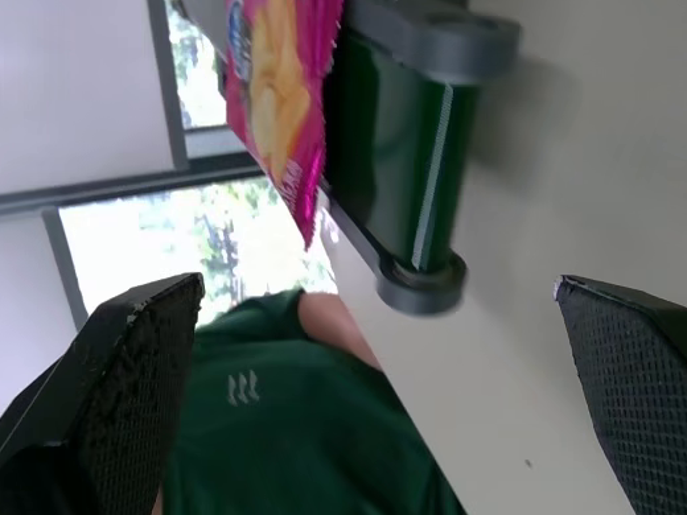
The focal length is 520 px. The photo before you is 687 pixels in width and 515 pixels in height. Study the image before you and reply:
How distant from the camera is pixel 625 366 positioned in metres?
0.081

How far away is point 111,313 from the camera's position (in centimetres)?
7.3

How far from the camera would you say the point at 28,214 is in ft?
2.846

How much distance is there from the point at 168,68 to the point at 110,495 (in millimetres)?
915

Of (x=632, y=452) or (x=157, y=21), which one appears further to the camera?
(x=157, y=21)

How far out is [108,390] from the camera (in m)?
0.063

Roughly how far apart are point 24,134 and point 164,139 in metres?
0.225

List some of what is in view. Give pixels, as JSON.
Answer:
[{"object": "bag", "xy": [283, 64]}, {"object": "green shirt", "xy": [291, 460]}]

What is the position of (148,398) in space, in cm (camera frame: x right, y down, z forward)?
(-2.8, 2.0, 7.4)

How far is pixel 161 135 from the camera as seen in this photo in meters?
0.926

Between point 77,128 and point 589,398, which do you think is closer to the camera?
point 589,398

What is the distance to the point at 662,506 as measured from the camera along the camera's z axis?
7.2cm

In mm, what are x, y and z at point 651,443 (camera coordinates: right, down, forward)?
(43, 26, 74)

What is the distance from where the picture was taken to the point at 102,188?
921 mm

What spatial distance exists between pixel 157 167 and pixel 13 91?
252 millimetres

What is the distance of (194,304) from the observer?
0.097 m

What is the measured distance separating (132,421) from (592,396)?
0.246ft

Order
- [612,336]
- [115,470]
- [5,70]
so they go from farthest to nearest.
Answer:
[5,70]
[612,336]
[115,470]
